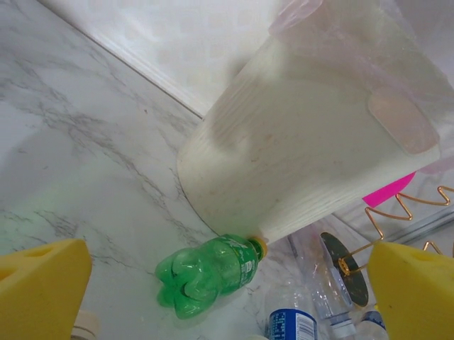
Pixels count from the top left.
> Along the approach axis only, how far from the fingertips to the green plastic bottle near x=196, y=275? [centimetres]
10.2 cm
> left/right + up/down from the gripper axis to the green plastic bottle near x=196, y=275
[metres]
left by 0.030 m, down by 0.136 m
